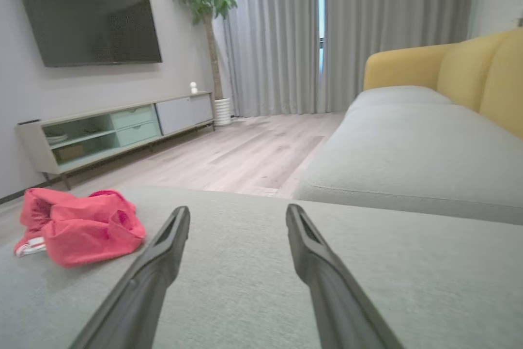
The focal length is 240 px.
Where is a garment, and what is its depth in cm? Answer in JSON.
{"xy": [79, 228], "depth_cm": 30.4}
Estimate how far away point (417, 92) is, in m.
1.582
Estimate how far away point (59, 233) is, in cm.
28.7
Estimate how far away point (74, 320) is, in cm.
23.6
